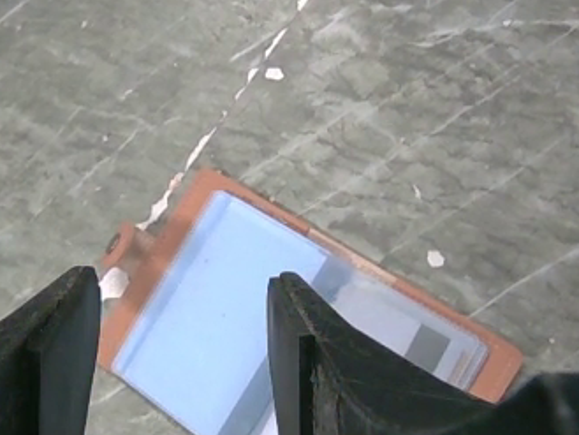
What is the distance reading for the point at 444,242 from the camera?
0.305 m

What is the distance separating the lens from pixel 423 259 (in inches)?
12.02

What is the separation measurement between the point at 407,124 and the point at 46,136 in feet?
0.580

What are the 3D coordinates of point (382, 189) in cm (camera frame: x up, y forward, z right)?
(1.3, 31.2, 4.0)

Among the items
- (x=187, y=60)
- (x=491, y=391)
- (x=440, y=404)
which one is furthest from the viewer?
(x=187, y=60)

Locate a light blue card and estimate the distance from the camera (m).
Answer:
[213, 337], 0.298 m

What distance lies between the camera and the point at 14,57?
1.147ft

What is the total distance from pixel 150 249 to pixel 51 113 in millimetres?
91

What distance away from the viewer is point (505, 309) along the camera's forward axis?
0.298m

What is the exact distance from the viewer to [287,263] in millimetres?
298

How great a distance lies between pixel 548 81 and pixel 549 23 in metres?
0.027

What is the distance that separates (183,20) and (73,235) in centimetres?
12.0

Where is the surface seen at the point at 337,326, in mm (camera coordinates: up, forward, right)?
(-17, 109, 7)

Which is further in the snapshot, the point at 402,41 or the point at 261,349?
the point at 402,41

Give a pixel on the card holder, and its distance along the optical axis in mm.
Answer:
[222, 199], 314 mm

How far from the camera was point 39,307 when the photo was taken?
0.118m

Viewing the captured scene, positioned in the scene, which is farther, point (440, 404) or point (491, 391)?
point (491, 391)

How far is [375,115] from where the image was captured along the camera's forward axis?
31.8cm

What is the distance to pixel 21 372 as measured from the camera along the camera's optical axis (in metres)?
0.096
